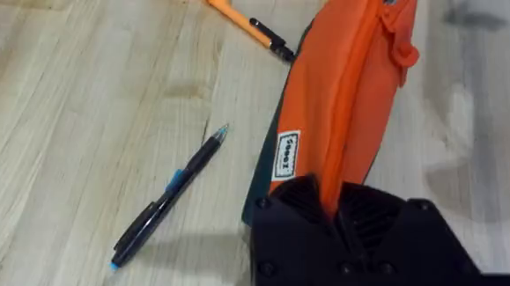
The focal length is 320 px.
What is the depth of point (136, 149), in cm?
28.4
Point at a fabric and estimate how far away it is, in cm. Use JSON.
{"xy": [345, 106], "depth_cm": 19.1}
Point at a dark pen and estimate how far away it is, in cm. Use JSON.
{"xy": [171, 195], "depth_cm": 26.1}
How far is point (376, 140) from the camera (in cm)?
21.8
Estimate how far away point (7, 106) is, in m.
0.30
